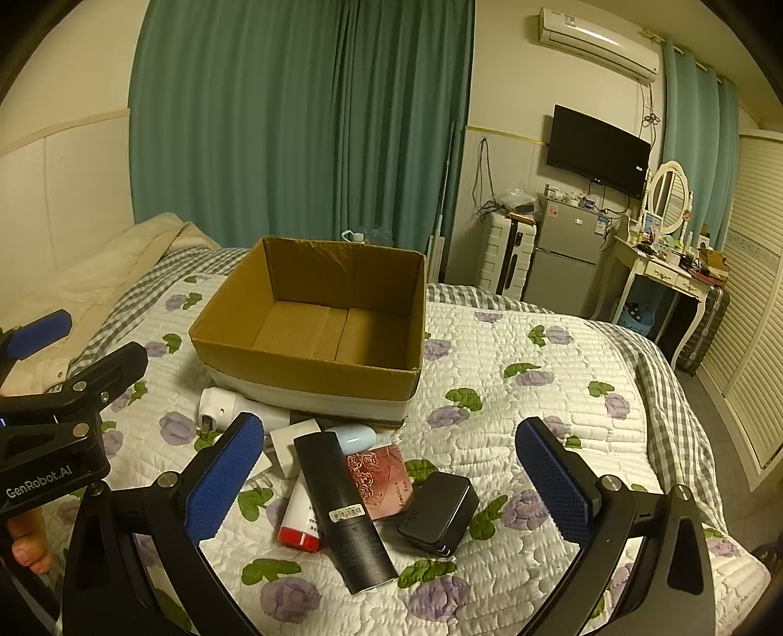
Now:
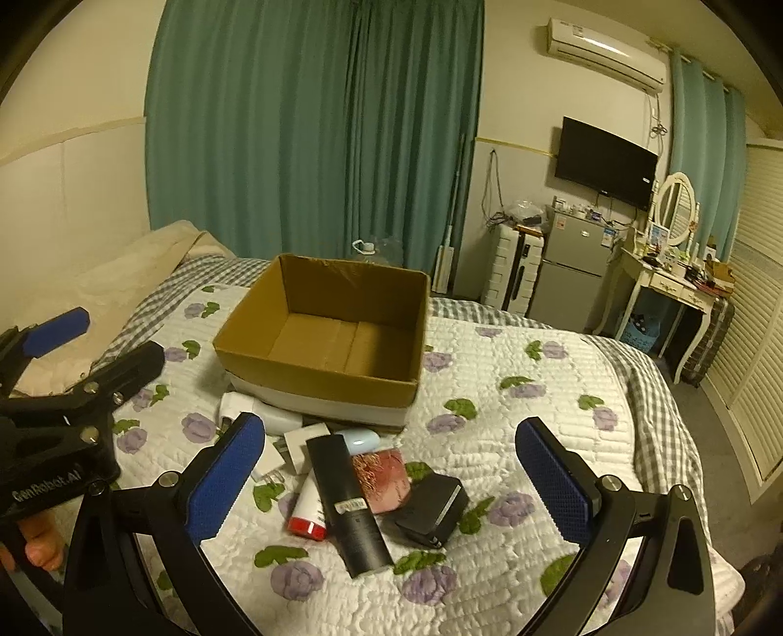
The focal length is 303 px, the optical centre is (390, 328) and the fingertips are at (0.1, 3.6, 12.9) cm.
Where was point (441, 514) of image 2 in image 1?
[449, 518]
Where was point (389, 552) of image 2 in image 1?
[392, 562]
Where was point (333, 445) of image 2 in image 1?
[325, 444]
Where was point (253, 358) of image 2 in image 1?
[235, 349]
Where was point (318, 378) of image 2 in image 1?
[306, 369]
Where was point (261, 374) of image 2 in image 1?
[243, 367]
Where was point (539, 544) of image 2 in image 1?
[562, 549]
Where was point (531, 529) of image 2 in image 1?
[552, 531]
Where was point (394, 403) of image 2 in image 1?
[391, 395]
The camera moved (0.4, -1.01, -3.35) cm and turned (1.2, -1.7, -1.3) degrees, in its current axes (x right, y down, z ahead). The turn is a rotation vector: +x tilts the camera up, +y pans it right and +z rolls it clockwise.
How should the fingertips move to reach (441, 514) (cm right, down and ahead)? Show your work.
Match in image 1: (449, 518)
Lens distortion: large, but it mostly cancels out here
With the camera's turn undone = (449, 518) rotated by (-1.2, 1.7, 1.3) degrees = (455, 530)
Disparity in y = 530 - 514 = 16 px
Pixels from centre = 530 - 328 = 202 px
Depth = (focal length × move down - pixels from centre × move ahead) / disparity = (303 × (-1.01) - 202 × (-3.35)) / 16 = (-306.03 - (-676.7)) / 16 = 370.67 / 16 = 23.2 cm
Right of the camera ≈ 4.6 cm
Down from the camera ≈ 16.7 cm
From the fingertips = (right, down, depth) - fingertips = (4.6, 16.7, 23.2) - (0.1, 3.6, 12.9) = (4.5, 13.1, 10.3) cm
Between the fingers? no
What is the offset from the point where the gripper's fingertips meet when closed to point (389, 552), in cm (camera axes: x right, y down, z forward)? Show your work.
Match in image 1: (392, 562)
Lens distortion: too large to triangulate
Depth ≈ 21.4 cm
Right of the camera ≈ -0.1 cm
Down from the camera ≈ 19.8 cm
From the fingertips = (right, down, depth) - fingertips = (-0.1, 19.8, 21.4) - (0.1, 3.6, 12.9) = (-0.2, 16.2, 8.5) cm
Between the fingers? no
